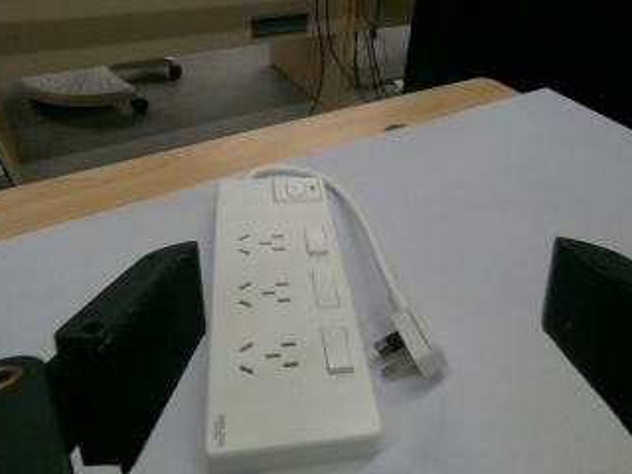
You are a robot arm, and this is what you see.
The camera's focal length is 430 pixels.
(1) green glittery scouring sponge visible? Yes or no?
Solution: No.
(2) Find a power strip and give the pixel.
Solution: x=287, y=326
